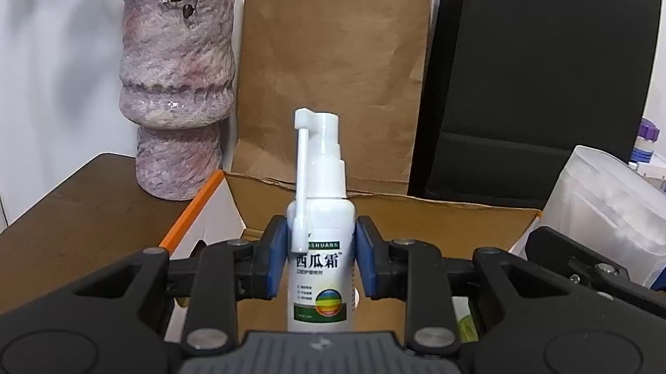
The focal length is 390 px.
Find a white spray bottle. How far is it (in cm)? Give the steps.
Position in the image: (319, 215)
Edges: (287, 220), (355, 220)
Size in pixels = 355 − 287 = 68 px
Actual size ≈ 2.5 cm
Distance = focal length × actual size / size in pixels = 390 × 2.5 / 68 = 14.3 cm
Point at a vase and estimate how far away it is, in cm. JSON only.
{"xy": [178, 58], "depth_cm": 35.8}
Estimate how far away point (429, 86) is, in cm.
42.0
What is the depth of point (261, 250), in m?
0.108
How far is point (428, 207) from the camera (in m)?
0.360
